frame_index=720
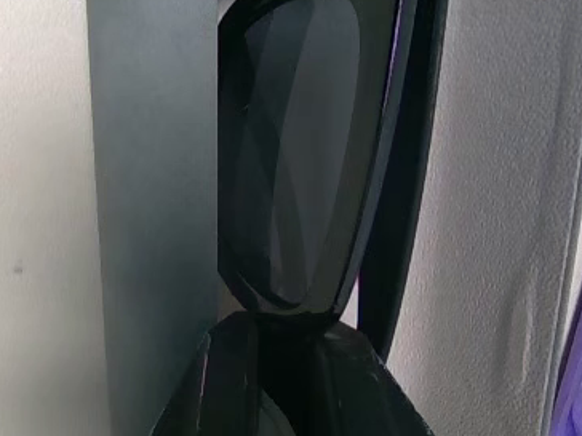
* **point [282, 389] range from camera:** 11.3 centimetres
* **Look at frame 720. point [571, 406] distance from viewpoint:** 20.3 centimetres
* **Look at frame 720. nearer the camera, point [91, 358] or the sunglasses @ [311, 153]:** The sunglasses @ [311, 153]
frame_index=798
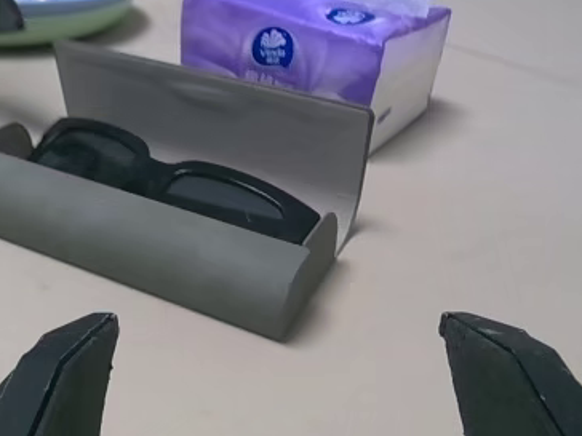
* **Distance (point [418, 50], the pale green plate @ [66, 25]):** 23.9 centimetres
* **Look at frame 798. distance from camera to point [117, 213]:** 22.1 centimetres
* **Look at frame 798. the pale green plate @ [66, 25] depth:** 42.9 centimetres
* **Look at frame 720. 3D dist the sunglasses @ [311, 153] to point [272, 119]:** 1.4 centimetres
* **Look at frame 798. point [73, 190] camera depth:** 22.8 centimetres
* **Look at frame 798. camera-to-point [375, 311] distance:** 23.1 centimetres
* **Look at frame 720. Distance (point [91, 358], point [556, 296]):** 10.3 centimetres
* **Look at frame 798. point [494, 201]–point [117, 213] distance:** 18.5 centimetres
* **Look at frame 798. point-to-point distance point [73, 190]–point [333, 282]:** 10.4 centimetres
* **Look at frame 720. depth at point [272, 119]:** 12.0 centimetres
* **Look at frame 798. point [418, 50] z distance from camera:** 34.7 centimetres
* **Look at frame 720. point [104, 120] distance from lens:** 11.6 centimetres
